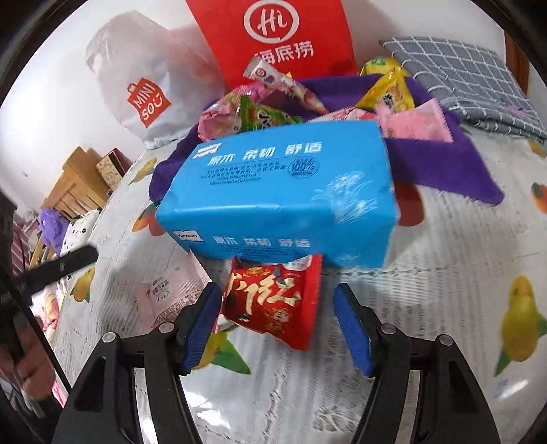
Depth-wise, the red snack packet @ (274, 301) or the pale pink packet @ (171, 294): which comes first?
red snack packet

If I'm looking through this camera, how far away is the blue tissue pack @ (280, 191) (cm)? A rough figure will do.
10

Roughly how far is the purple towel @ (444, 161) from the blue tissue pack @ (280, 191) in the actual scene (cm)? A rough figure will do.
14

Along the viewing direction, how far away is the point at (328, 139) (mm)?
114

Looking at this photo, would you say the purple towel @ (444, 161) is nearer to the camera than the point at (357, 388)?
No

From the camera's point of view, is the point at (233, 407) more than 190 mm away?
No

